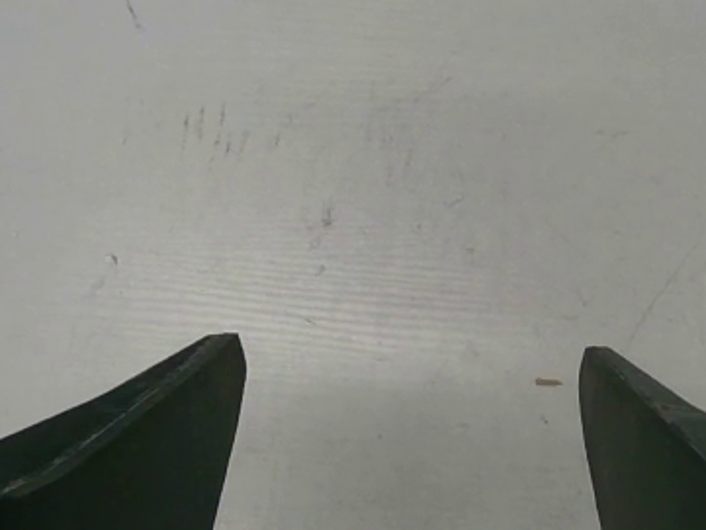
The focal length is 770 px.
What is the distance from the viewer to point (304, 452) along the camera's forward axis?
0.343 metres

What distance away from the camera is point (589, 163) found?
1.170 ft

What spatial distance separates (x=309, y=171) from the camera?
359 mm

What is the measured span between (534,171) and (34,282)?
0.760 feet

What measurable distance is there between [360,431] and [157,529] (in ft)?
0.781

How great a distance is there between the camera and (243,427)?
13.57 inches

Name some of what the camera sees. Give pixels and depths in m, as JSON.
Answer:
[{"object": "white table", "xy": [439, 28], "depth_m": 0.366}]

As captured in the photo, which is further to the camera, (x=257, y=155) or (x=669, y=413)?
(x=257, y=155)

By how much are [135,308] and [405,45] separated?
0.173 metres

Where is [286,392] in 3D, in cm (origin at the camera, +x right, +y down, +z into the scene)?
(-2.9, 5.6, 34.6)

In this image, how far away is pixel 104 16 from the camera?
14.56 inches

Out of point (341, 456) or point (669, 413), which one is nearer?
point (669, 413)

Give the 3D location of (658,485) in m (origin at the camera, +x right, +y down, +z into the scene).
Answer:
(0.038, 0.028, 0.093)

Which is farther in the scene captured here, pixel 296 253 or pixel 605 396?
pixel 296 253

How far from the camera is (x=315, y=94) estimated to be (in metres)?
0.363

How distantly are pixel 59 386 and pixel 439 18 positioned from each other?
0.241 metres

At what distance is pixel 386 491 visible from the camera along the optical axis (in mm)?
339

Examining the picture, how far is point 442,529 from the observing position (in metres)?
0.337
